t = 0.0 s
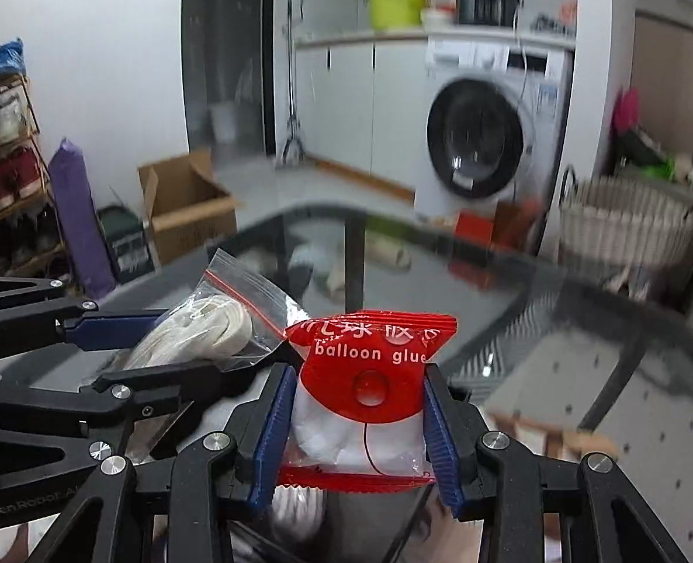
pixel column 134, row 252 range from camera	112.5 cm
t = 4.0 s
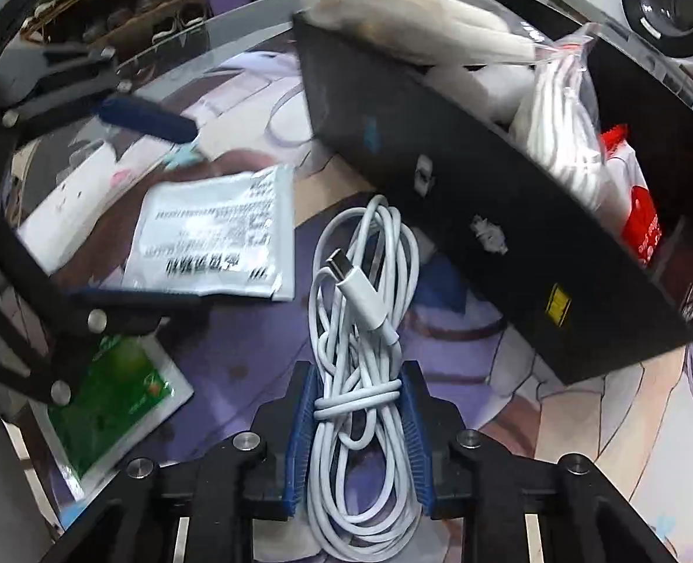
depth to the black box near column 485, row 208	10.3 cm
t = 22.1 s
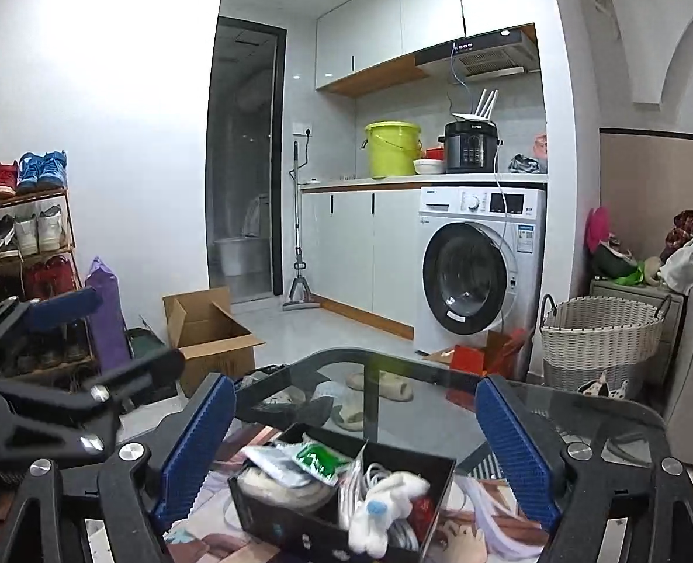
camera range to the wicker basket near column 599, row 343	86.4 cm
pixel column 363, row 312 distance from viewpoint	218.7 cm
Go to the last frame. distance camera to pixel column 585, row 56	113.9 cm
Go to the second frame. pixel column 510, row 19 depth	9.6 cm
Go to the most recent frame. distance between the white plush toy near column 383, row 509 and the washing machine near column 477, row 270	138.3 cm
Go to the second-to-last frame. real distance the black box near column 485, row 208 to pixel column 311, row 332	7.4 cm
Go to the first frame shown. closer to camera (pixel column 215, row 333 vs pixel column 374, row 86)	Pixel column 215, row 333
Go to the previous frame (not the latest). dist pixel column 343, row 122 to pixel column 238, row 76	12.2 cm
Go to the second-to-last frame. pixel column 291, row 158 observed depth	17.1 cm
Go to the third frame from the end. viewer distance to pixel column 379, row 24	141.0 cm
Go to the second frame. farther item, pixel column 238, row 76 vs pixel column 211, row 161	Pixel column 238, row 76
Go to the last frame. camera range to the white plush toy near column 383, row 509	21.8 cm
